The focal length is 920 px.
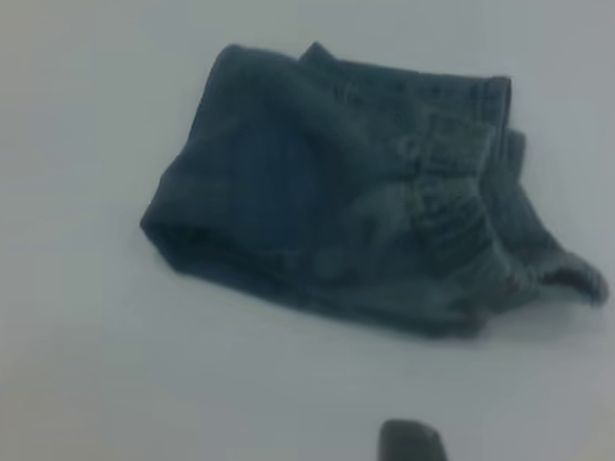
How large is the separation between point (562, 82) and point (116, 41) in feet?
1.24

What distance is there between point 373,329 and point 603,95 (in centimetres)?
27.5

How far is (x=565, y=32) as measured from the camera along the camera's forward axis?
2.513ft

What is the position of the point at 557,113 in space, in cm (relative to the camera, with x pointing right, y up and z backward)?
(19.0, 8.9, -71.0)

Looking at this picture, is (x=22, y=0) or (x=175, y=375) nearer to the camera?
(x=175, y=375)

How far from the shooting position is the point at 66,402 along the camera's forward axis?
1.931 ft

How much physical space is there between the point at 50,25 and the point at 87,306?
32.2cm

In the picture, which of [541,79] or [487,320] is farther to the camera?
[541,79]

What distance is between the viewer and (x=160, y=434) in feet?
1.86

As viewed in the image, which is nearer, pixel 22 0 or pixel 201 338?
pixel 201 338

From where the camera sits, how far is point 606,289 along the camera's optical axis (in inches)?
22.33

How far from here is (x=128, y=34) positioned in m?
0.82

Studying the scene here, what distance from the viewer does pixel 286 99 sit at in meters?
0.65

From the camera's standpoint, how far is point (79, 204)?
2.281 ft

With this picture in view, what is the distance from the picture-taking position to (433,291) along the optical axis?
1.882 feet

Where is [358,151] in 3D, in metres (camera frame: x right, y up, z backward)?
(0.033, 0.052, -0.606)

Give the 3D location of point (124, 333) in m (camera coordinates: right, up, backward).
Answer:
(-0.123, -0.069, -0.617)

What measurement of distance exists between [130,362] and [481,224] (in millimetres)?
242

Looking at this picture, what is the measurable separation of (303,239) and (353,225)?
0.116 ft

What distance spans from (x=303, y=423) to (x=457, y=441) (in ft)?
0.30

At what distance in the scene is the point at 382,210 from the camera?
0.57m
